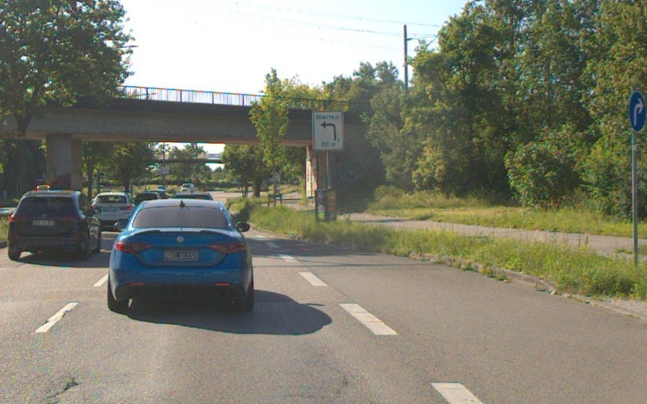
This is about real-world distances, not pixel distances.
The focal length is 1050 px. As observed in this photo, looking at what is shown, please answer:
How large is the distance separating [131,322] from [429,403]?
17.9 feet

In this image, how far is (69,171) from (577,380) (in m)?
50.5

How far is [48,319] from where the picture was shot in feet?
40.6

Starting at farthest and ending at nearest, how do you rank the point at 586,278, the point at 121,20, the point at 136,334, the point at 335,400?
the point at 121,20 → the point at 586,278 → the point at 136,334 → the point at 335,400

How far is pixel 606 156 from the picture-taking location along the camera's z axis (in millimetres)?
30823

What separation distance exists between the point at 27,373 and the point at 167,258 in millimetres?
3708

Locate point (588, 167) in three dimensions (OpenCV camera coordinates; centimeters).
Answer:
(746, -93, 3049)

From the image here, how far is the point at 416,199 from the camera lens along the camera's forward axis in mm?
57076

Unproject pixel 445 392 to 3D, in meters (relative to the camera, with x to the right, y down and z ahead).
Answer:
(0.94, 1.40, 8.21)

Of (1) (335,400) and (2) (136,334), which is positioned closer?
(1) (335,400)

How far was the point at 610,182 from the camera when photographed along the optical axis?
102 ft

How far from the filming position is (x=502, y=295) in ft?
52.8

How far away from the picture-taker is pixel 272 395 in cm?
815

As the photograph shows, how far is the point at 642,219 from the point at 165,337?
70.4ft

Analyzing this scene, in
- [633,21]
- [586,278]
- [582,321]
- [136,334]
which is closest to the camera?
[136,334]

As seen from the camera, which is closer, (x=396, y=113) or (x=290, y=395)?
(x=290, y=395)

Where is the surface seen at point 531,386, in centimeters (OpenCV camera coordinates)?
(165, 140, 857)

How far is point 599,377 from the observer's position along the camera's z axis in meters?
9.11

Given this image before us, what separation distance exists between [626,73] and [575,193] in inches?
237

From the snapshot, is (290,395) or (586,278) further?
(586,278)

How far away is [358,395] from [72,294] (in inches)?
341

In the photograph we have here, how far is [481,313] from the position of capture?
44.8 feet

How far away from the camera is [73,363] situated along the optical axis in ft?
30.5
